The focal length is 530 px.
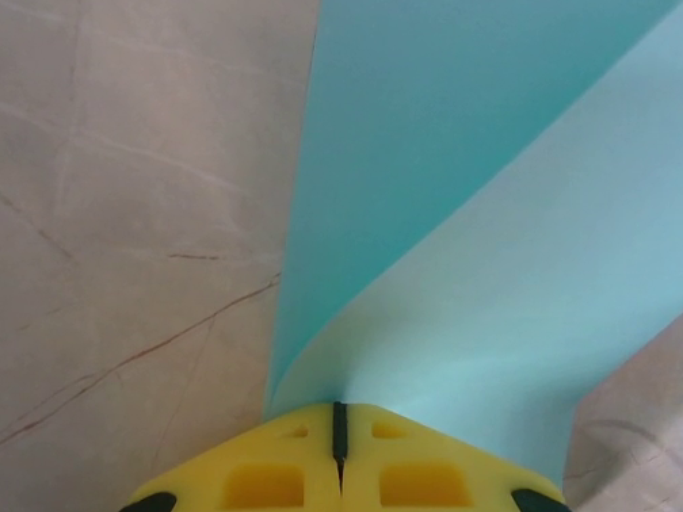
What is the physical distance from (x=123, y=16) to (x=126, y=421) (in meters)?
0.052

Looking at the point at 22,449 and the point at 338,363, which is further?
the point at 338,363

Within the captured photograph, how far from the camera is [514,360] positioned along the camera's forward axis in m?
0.120

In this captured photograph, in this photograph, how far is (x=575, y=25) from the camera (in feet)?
0.325

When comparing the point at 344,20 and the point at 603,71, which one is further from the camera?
the point at 603,71

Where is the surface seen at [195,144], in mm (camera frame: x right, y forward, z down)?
(-18, 67, -14)

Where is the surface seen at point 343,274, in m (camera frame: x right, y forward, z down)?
(0.000, 0.086, 0.003)

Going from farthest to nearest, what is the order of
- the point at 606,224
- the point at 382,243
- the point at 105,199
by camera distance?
the point at 606,224 > the point at 382,243 > the point at 105,199

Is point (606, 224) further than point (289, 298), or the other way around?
point (606, 224)

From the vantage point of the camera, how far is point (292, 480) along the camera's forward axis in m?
0.071

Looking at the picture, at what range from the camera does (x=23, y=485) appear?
67 millimetres

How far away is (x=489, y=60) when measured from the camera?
0.090 metres

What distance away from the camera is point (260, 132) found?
71 mm

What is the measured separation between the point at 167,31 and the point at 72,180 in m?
0.020

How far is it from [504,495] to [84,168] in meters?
0.061

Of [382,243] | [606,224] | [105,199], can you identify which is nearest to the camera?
[105,199]

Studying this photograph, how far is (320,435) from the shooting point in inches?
3.06

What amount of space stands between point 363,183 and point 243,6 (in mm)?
31

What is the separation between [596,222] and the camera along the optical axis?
123 mm

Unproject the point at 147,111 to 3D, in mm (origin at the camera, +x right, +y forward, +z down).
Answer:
(-23, 62, -17)

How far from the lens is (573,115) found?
0.106 metres

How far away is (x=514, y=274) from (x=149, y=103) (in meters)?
0.079

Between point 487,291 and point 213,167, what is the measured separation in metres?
0.062
